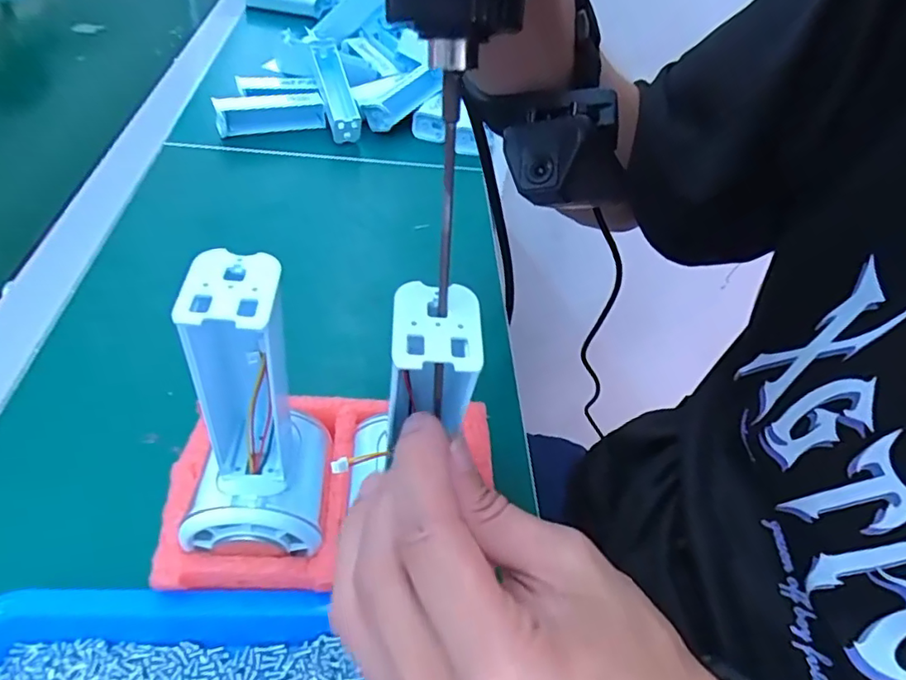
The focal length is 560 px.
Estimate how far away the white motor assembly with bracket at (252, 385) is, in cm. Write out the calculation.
Edge pixels: (245, 255), (254, 544)
Physical size ≈ 10.6 cm
Size in pixels = √((254 − 245)² + (544 − 255)²) = 289 px
Depth = focal length × physical size ÷ size in pixels = 560 × 10.6 ÷ 289 = 20.5 cm
